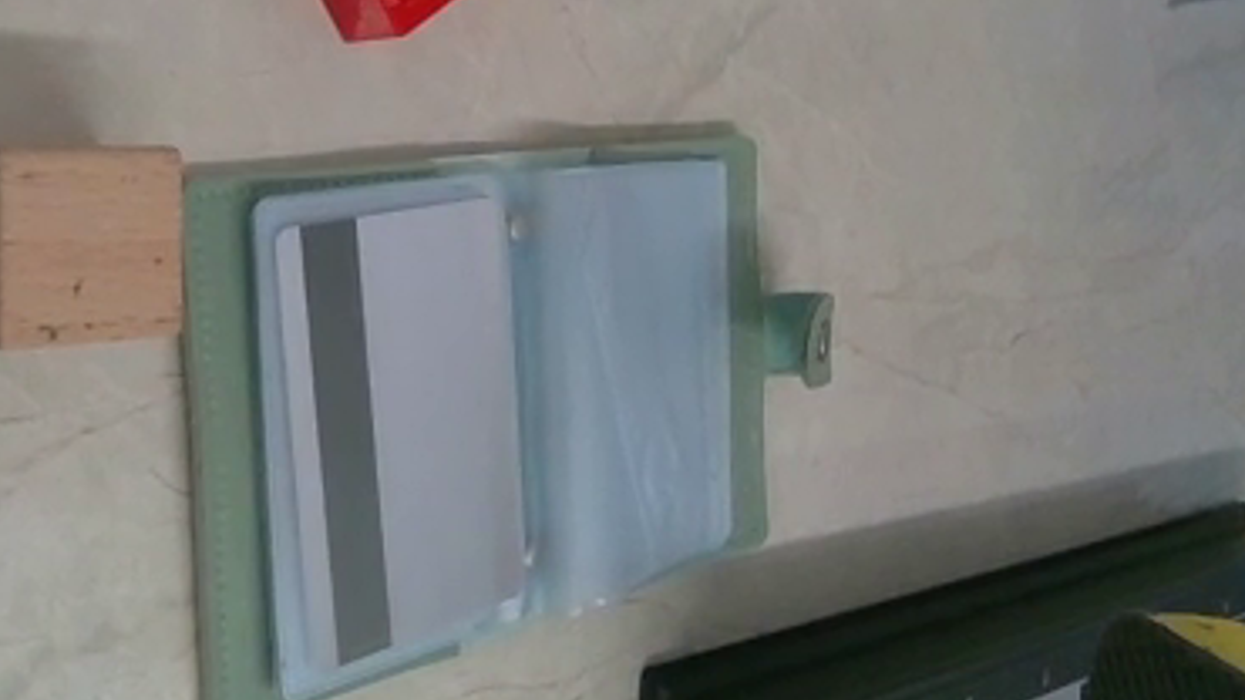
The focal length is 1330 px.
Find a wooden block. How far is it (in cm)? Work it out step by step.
Pixel: (58, 247)
Endpoints: (58, 149), (58, 344)
Size in pixels = 344 - 149 = 195 px
True size ≈ 2.9 cm
Depth = focal length × true size / size in pixels = 1330 × 2.9 / 195 = 19.8 cm
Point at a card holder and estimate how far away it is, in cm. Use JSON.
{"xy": [651, 351], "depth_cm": 30.3}
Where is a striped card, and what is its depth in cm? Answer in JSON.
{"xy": [398, 435], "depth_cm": 26.1}
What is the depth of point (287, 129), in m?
0.26
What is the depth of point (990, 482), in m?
0.42
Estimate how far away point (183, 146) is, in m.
0.24
